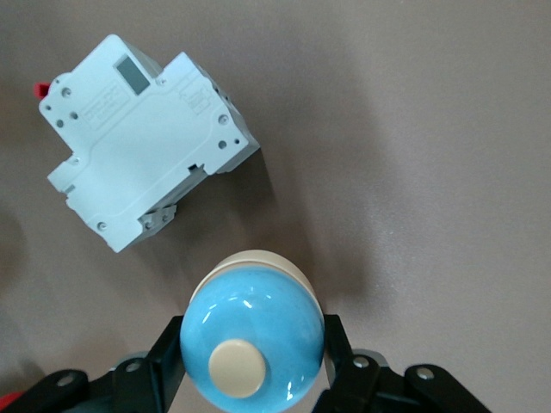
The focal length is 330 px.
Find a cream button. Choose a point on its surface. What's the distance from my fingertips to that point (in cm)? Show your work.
Where the fingertips would meet: at (255, 329), depth ≈ 16.4 cm
Cream button: at (237, 369), depth ≈ 11.2 cm
Ahead = object depth - fingertip depth = 11.2 - 16.4 = -5.2 cm
Right of the fingertips ≈ -0.3 cm
Down from the fingertips ≈ -0.5 cm
Total distance = sqrt(ahead^2 + right^2 + down^2) = sqrt((-5.2)^2 + (-0.3)^2 + (-0.5)^2) = 5.2 cm
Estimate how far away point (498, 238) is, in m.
0.159
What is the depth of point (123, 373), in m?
0.108
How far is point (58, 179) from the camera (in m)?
0.135
